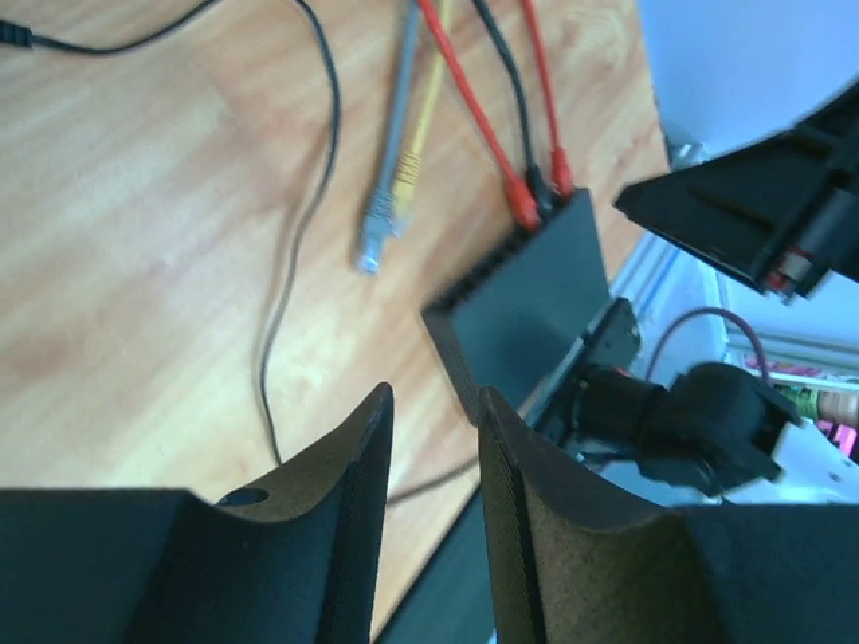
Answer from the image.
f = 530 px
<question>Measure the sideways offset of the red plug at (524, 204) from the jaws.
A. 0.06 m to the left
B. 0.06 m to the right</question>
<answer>B.</answer>
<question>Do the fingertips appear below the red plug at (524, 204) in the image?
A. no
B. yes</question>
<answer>B.</answer>
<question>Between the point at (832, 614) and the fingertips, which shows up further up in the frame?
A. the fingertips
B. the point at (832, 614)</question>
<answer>A.</answer>
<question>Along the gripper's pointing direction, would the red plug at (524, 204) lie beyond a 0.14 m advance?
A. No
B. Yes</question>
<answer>B.</answer>
